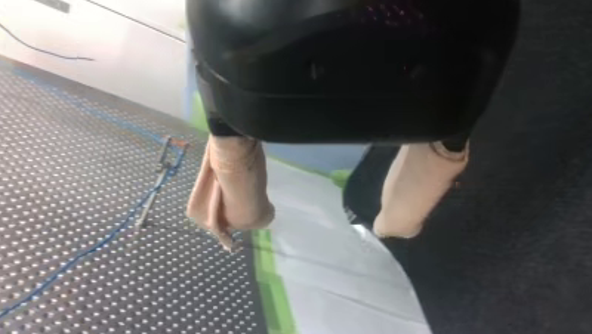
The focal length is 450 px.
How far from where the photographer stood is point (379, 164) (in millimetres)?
1103

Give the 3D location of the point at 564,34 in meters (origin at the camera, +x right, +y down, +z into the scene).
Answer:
(0.453, -0.223, 0.765)

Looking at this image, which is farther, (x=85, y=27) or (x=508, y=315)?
(x=85, y=27)

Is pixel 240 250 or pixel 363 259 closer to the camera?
pixel 240 250

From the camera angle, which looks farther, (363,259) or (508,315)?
(363,259)

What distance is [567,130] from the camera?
2.395 ft

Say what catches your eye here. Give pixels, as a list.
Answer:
- metal post [156, 186]

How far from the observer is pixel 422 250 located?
95.2 cm

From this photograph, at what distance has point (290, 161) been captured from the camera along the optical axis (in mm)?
1183

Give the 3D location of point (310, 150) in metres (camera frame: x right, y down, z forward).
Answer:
(0.040, -0.049, 1.294)

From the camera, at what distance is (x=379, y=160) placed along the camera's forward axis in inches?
43.45

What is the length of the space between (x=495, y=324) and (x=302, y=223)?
1.344 ft

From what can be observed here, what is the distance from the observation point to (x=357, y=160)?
1.377 meters

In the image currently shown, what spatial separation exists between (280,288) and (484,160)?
0.453 m

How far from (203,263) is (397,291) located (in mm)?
429

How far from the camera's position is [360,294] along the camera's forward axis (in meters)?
0.854

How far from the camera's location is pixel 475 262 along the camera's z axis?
815 mm

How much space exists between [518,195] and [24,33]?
1.327 metres
